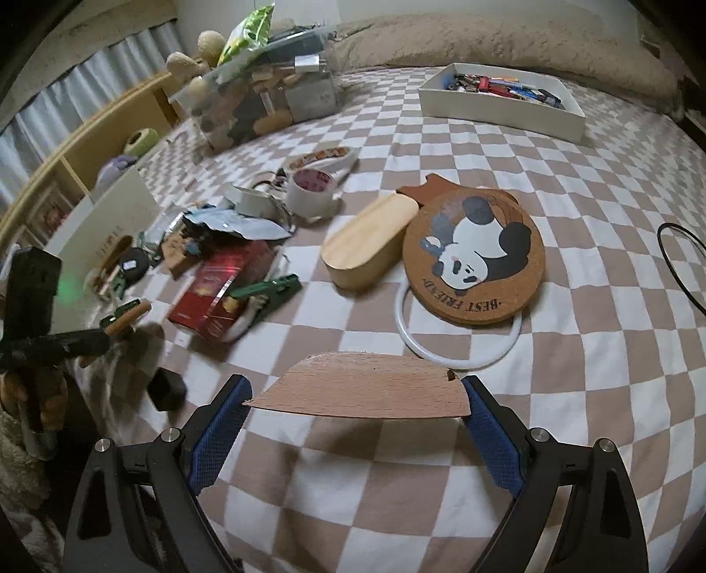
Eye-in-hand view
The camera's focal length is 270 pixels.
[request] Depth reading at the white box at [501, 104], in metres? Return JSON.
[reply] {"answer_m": 0.272}
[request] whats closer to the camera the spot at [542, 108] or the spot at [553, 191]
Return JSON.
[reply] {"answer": "spot at [553, 191]"}
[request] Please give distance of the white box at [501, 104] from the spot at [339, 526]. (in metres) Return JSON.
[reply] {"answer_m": 0.486}
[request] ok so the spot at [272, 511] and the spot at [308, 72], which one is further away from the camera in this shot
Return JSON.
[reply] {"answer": "spot at [308, 72]"}
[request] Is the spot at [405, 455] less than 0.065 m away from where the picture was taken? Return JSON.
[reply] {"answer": false}
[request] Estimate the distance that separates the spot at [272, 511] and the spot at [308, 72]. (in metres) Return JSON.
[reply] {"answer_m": 0.621}
